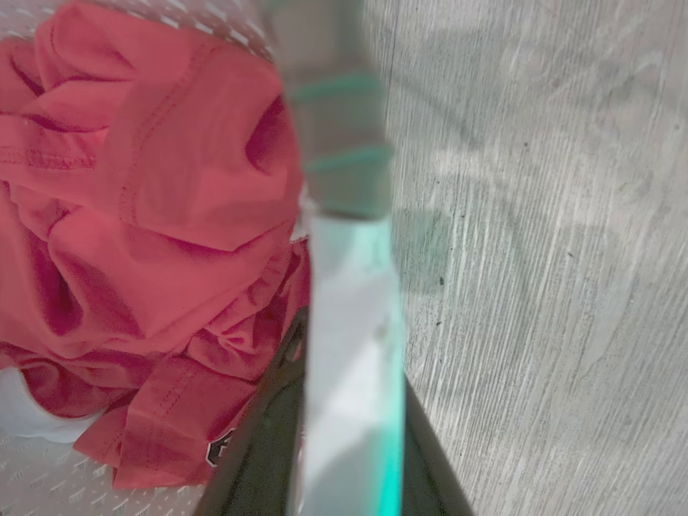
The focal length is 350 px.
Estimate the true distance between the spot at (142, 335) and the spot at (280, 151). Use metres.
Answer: 0.108 metres
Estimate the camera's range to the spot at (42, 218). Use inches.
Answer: 5.7 inches
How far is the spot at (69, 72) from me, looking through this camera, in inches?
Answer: 5.3 inches
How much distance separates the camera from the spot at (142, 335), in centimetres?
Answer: 16.0 centimetres
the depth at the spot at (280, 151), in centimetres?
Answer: 13.1 centimetres
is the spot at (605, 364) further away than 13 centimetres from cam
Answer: yes
